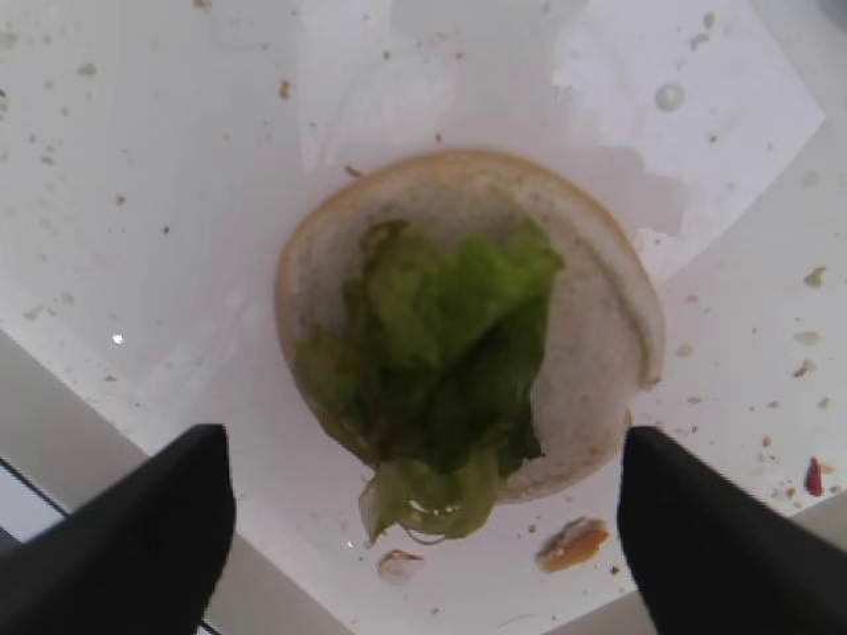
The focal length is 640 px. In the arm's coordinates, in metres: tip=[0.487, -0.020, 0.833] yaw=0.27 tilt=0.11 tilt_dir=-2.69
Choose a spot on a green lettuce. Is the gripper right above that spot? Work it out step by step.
Green lettuce: at (421, 384)
Spot straight below the gripper: (432, 437)
Gap right in the image ~ -0.002 m
Gap up in the image ~ 0.011 m
Image right, in the arm's axes = (cos(yaw), sin(yaw)) = (cos(0.27), sin(0.27)) = (0.964, 0.267)
Image up, in the arm's axes = (-sin(yaw), cos(yaw)) = (-0.267, 0.964)
Move = gap right * image right + gap up * image up = -0.002 * (0.964, 0.267) + 0.011 * (-0.267, 0.964) = (-0.005, 0.010) m
New position = tip + move = (0.487, -0.020) + (-0.005, 0.010) = (0.482, -0.010) m
Length of the move = sqrt((-0.005)**2 + 0.010**2) = 0.011 m
Lined up (within 0.02 m)? 0.011 < 0.02, so yes
